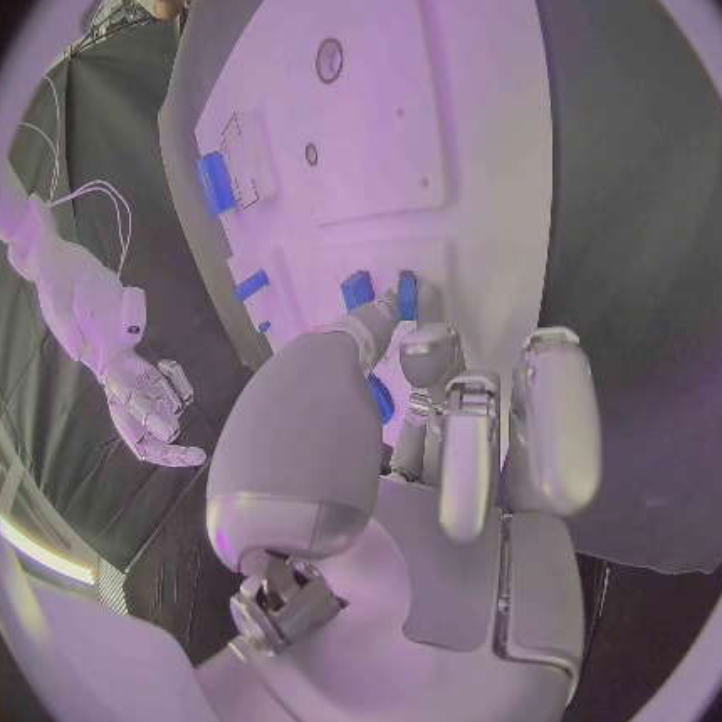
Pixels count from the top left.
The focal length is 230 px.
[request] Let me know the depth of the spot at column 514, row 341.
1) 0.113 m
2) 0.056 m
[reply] 1) 0.113 m
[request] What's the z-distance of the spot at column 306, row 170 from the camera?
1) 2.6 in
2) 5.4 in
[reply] 2) 5.4 in
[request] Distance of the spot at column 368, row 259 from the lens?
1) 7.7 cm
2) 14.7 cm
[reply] 2) 14.7 cm
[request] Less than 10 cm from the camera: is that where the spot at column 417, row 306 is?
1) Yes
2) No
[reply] 2) No
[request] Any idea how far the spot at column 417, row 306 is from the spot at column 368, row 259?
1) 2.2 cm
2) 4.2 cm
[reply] 2) 4.2 cm
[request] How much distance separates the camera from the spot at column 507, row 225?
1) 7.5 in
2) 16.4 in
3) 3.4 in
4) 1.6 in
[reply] 3) 3.4 in
